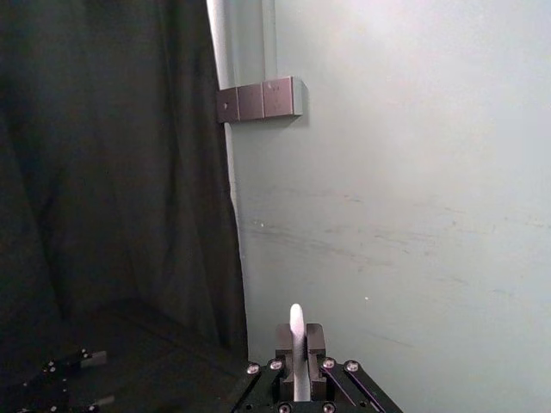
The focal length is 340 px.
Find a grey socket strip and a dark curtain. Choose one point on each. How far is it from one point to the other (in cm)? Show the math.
Grey socket strip: at (259, 98), depth ≈ 84.6 cm
Dark curtain: at (113, 171), depth ≈ 87.1 cm
Difference across the image ≈ 42.0 cm
Depth difference = 87.1 - 84.6 = 2.5 cm
Distance = sqrt(difference across the image^2 + depth difference^2) = sqrt(42.0^2 + 2.5^2) = 42.1 cm
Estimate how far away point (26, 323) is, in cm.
81.0
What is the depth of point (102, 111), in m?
0.82
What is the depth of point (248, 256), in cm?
104.7
